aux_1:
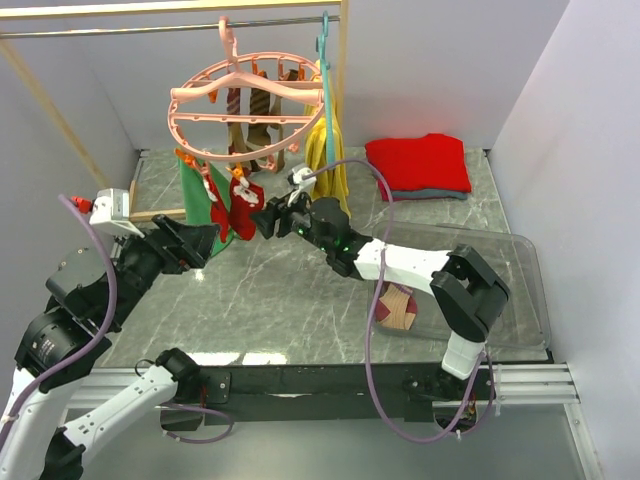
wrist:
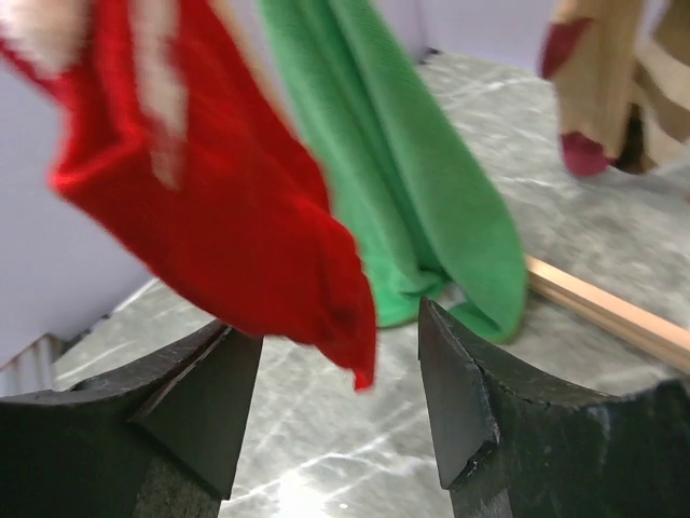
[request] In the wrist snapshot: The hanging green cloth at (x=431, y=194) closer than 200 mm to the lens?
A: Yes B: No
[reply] B
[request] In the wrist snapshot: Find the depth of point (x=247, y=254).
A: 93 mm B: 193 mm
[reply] A
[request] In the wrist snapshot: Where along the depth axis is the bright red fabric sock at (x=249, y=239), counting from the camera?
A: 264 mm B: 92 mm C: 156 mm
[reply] B
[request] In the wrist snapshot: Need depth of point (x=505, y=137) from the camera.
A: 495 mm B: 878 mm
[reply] A
